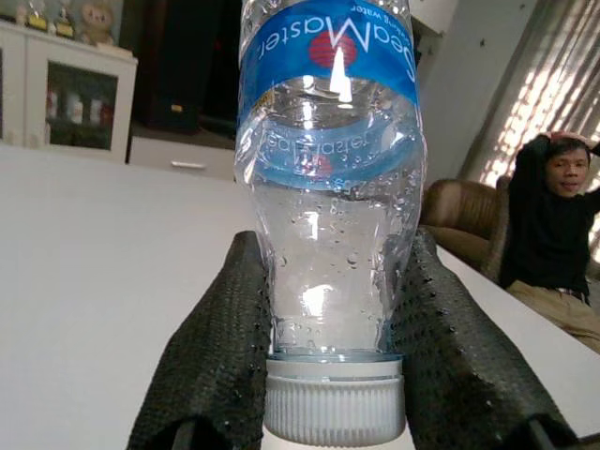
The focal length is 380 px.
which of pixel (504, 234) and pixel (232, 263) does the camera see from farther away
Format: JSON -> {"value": "pixel (504, 234)"}
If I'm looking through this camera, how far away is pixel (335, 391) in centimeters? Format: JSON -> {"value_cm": 6.7}
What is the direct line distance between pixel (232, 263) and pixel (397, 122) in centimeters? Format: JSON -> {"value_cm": 5.1}
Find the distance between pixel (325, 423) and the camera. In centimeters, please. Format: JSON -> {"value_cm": 6.7}
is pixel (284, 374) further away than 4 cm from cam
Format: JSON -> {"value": true}
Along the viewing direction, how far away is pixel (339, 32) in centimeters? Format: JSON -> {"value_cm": 9.1}
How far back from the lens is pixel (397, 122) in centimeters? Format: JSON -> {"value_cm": 9.1}
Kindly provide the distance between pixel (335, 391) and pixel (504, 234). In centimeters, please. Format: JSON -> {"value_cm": 126.9}
